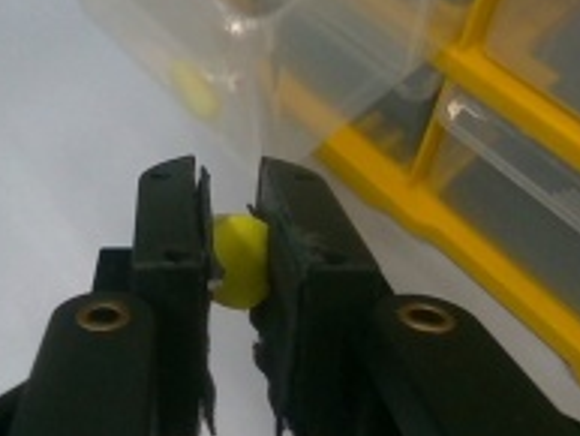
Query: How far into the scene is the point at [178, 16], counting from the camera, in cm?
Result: That's 15.6 cm.
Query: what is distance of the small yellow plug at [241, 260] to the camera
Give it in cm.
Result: Close to 9.6 cm.
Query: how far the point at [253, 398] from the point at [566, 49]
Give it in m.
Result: That's roughly 0.188 m.
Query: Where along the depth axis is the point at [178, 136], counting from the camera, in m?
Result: 0.368 m or so.
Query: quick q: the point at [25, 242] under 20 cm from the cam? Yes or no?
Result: No.
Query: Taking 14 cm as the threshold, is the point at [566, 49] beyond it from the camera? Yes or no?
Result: Yes.
